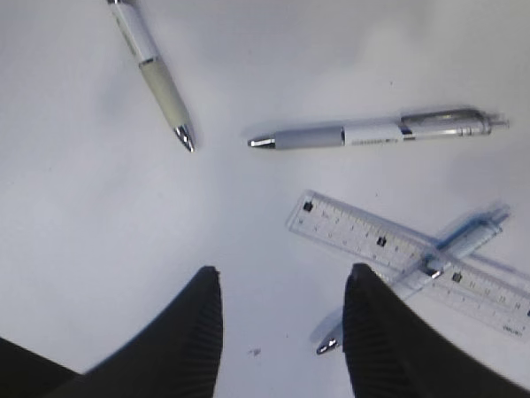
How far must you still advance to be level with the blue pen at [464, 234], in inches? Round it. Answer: About 5 inches.
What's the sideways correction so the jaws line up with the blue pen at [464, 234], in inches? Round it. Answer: 5 inches right.
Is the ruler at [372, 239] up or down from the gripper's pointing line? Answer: Down.
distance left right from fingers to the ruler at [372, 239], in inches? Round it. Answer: 2 inches right.
